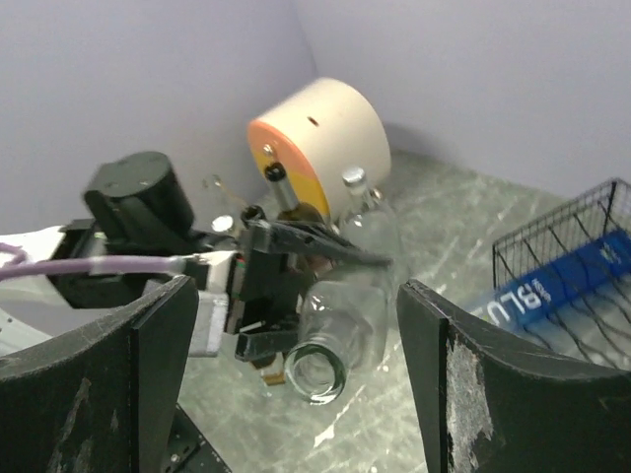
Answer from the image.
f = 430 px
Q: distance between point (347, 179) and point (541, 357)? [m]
0.540
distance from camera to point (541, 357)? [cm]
7.8
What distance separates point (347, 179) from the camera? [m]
0.608
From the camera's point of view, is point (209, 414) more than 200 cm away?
No.
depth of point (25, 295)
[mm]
385
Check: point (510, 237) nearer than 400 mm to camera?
No.
